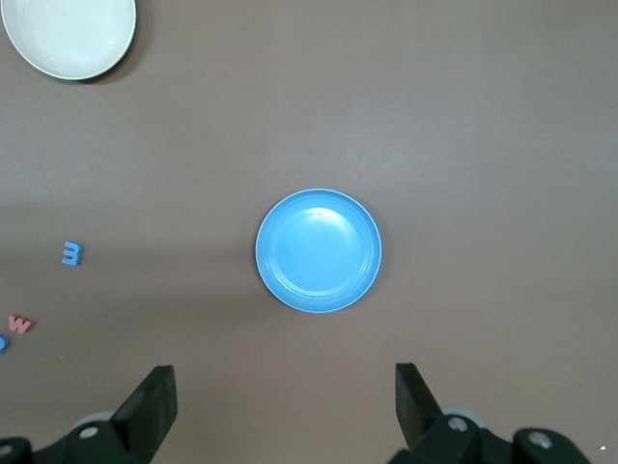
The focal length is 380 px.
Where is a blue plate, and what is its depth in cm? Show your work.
Position in the image: (319, 246)
Edges: (256, 250), (380, 250)
Span in the image = 380 − 256 = 124 px
Actual span ≈ 19.5 cm
Depth = focal length × actual span / span in the image = 380 × 19.5 / 124 = 59.8 cm
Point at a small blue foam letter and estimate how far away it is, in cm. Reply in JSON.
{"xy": [73, 248], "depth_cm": 60.2}
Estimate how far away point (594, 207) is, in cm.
59.3
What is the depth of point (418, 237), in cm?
60.1
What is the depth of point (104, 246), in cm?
60.7
